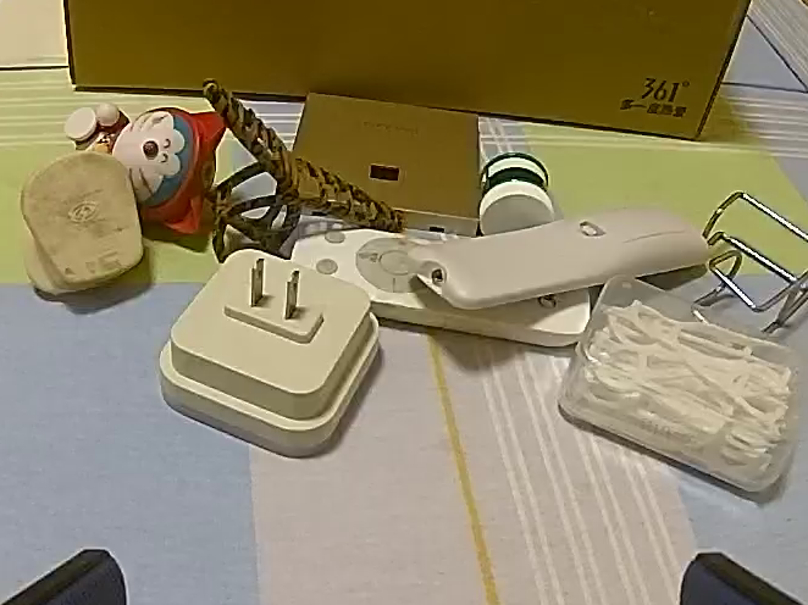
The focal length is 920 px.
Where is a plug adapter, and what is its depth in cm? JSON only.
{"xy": [267, 355], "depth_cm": 29.3}
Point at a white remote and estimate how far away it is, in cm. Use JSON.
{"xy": [580, 250], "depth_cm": 34.9}
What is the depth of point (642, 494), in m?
0.31
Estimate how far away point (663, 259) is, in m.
0.37
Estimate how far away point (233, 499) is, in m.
0.29
